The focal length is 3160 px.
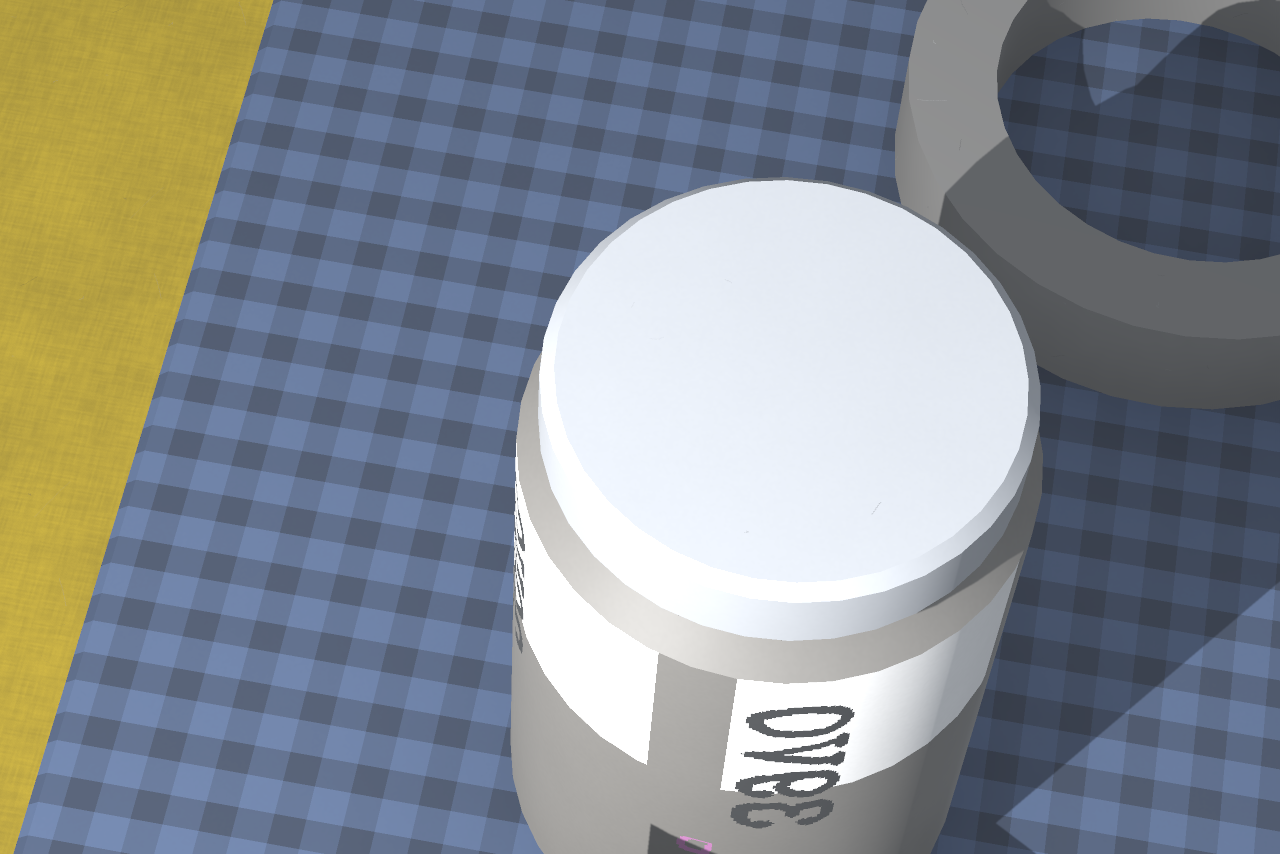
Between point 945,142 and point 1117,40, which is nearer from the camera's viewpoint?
point 945,142

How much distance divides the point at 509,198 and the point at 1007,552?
0.618 ft

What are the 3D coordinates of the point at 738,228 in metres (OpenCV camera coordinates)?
(0.014, -0.028, 0.454)

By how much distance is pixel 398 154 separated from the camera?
2.013 ft

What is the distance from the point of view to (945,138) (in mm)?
591

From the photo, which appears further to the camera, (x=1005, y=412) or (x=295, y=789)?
(x=295, y=789)

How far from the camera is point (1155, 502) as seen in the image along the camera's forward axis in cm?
58.0

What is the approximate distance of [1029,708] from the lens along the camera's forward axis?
0.557 metres

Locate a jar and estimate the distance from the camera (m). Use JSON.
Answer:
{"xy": [766, 527], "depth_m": 0.428}

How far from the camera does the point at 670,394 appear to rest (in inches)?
17.28

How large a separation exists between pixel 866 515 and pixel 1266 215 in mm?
213

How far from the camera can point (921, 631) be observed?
0.441m

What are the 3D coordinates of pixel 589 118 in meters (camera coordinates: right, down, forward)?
(-0.010, -0.060, 0.620)

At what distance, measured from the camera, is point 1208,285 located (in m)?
0.576

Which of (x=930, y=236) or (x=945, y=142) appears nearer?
(x=930, y=236)

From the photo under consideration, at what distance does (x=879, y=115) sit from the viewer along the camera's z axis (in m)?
0.624

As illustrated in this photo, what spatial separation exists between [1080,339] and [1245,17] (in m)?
0.093

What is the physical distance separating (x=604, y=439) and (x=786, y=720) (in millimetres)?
49
